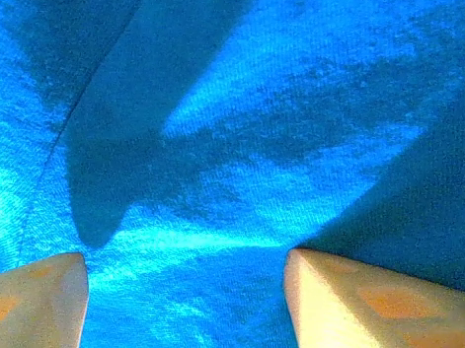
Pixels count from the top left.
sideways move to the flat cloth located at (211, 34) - 0.4 cm to the right
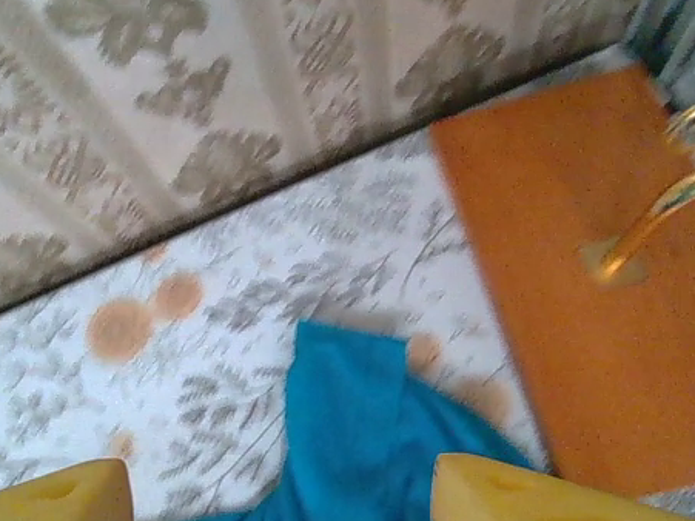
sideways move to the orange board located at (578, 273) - 15.4 cm to the right
